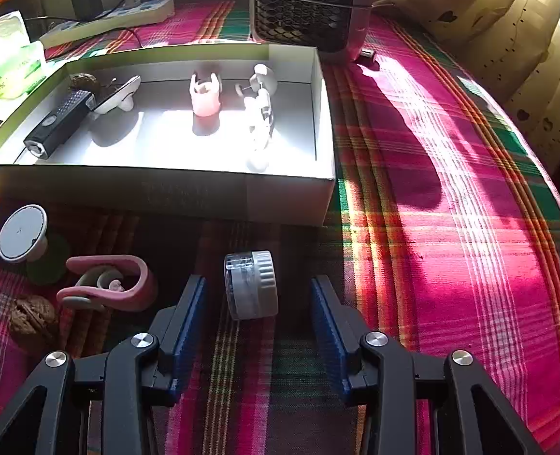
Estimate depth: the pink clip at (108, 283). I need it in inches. 4.6in.
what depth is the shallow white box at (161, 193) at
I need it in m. 0.134m.
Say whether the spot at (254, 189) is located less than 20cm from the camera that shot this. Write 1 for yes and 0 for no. 1
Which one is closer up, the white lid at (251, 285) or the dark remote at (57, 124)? The white lid.
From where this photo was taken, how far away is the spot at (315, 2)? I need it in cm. 19.9cm.
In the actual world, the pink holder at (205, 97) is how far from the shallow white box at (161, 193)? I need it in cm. 9.1cm.
